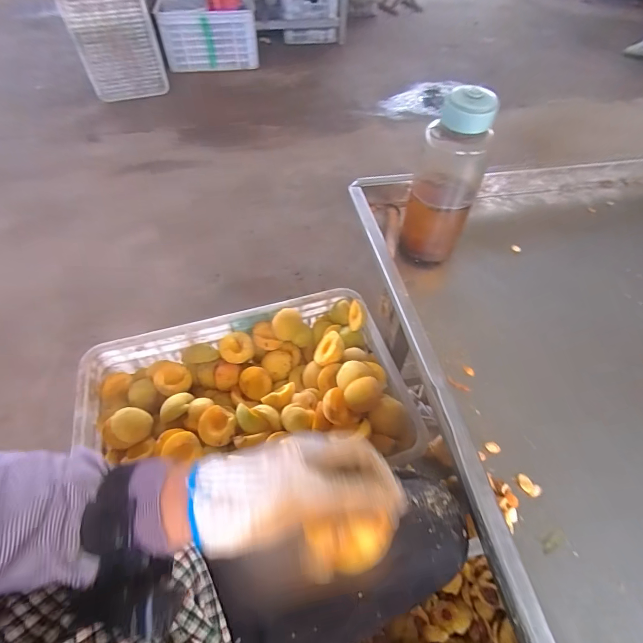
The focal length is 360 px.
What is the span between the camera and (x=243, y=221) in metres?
1.386

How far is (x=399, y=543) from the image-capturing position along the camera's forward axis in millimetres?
323

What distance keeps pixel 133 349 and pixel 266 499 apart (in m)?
0.536

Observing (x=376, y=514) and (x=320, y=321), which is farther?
(x=320, y=321)

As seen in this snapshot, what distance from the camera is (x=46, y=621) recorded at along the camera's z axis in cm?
25.3

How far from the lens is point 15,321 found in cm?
102.5

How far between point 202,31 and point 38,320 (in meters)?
1.841

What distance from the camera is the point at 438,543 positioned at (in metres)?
0.324

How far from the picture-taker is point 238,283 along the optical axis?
3.641 feet

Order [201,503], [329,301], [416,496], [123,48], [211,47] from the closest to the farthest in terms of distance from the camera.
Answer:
1. [201,503]
2. [416,496]
3. [329,301]
4. [123,48]
5. [211,47]

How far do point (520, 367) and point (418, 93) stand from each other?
1.818m

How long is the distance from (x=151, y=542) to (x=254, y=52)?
260.7 centimetres

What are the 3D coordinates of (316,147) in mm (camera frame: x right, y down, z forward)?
(-20, -737, 1538)

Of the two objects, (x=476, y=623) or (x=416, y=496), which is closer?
(x=416, y=496)

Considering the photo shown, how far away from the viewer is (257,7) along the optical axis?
219.4 centimetres

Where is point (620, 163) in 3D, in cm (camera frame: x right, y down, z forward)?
(59.0, -31.0, 71.6)

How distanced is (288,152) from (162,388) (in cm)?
125.4

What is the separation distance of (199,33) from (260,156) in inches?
41.58

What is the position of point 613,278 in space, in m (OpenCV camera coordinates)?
(0.476, -0.071, 0.593)

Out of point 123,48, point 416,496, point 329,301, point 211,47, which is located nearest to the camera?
point 416,496

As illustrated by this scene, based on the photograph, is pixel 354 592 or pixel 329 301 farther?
pixel 329 301

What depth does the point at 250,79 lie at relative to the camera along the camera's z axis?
7.039ft

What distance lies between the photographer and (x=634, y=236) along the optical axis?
65.0 cm
